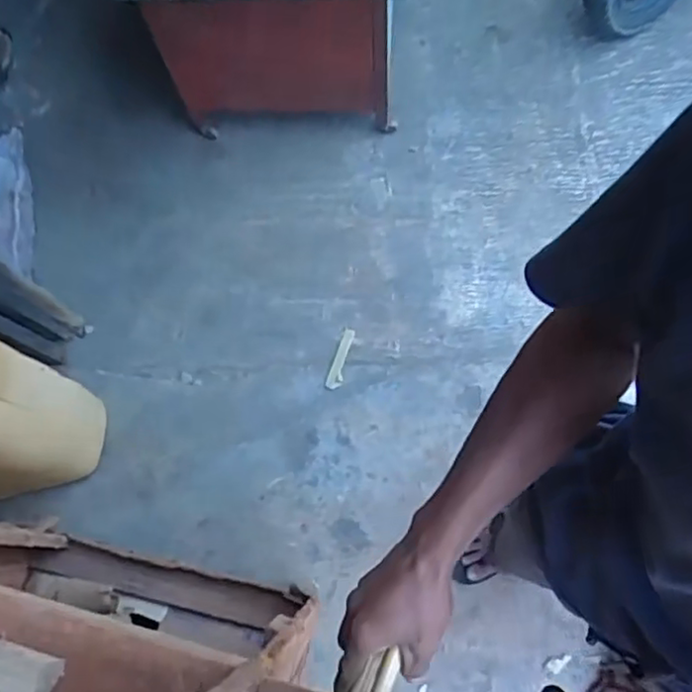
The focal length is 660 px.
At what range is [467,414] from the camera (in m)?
1.440

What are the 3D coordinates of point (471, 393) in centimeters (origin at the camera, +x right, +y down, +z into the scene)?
(27.7, 10.5, 146.0)

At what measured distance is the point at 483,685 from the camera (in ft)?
4.178

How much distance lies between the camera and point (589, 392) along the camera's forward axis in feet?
1.577

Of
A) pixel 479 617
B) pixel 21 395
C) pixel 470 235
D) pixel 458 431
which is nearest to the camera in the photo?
pixel 21 395

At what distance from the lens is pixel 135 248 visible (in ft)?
5.395

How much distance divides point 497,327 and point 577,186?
0.410 meters

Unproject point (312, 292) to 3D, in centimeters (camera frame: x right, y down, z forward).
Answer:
(-8.0, -12.7, 157.4)

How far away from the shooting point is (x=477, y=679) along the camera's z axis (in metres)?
1.277

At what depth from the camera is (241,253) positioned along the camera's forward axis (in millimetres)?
1604

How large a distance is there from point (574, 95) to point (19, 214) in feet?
4.564

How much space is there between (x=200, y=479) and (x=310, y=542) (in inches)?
10.94

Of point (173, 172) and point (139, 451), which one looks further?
point (173, 172)

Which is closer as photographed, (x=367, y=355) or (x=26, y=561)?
(x=26, y=561)

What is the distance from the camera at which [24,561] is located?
1294mm

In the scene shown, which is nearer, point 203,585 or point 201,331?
point 203,585

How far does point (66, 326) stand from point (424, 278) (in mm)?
833

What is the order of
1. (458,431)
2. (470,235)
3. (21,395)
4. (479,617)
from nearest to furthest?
(21,395), (479,617), (458,431), (470,235)

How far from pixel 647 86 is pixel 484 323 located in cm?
77.4

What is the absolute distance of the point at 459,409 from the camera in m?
1.446

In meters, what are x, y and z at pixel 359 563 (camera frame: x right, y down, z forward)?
(0.029, 0.451, 1.360)

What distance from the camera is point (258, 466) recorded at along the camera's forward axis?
145.1cm

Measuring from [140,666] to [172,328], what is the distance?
1.045 metres
